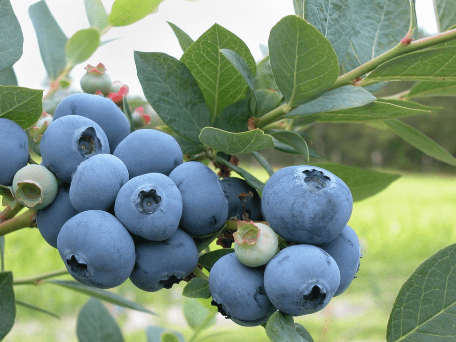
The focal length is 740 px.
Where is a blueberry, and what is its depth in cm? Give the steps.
Position in the image: (306, 204)
Endpoints: (262, 194), (351, 213)
Span in pixels = sqrt((351 - 262)**2 + (213 - 194)**2) = 91 px
True span ~ 1.8 cm
Depth = focal length * true span / span in pixels = 740 * 1.8 / 91 = 14.6 cm
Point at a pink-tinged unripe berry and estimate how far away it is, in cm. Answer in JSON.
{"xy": [255, 243], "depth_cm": 14.3}
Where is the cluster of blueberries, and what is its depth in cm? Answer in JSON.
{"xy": [173, 208], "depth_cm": 14.7}
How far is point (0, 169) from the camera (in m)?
0.157
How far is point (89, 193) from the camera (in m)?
0.148
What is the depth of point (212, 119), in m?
0.175
